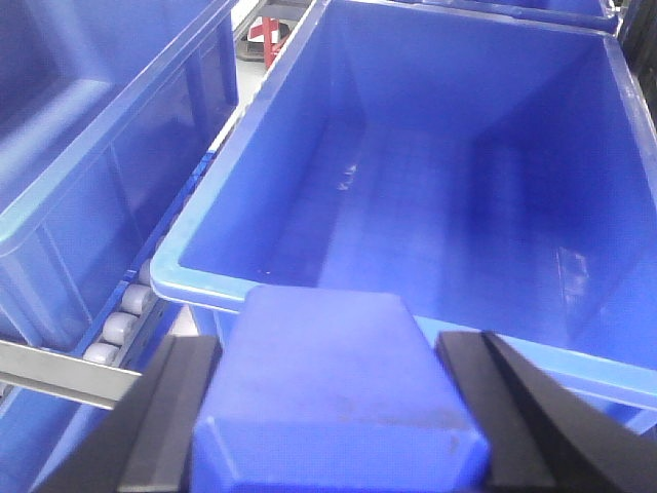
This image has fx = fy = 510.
If I'm looking through this camera, how far away is point (94,175)? Tell me briefly.
Roughly 0.431 metres.
How far back from the lens is point (325,262)? Tell me briefly.
Roughly 0.543 metres from the viewpoint.
what's the real distance point (379,461) to point (118,326)
Tell me briefly.
Close to 0.489 metres.
